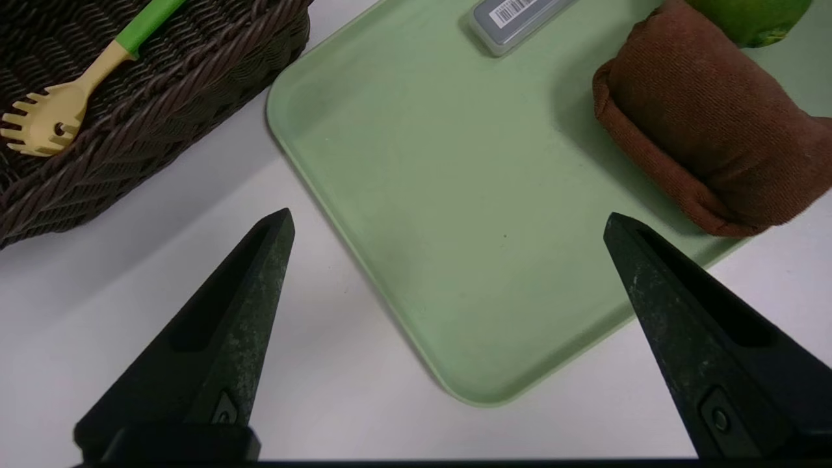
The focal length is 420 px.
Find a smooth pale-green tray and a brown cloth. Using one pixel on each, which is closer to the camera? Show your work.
Smooth pale-green tray: pixel (466, 171), depth ≈ 28.5 cm
Brown cloth: pixel (697, 112), depth ≈ 21.7 cm
Compare the depths: 21.7 < 28.5
Answer: brown cloth
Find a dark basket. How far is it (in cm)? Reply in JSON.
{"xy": [226, 43], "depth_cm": 20.6}
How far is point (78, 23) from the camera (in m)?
0.309
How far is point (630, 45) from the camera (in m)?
0.228
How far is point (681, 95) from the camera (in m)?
0.218
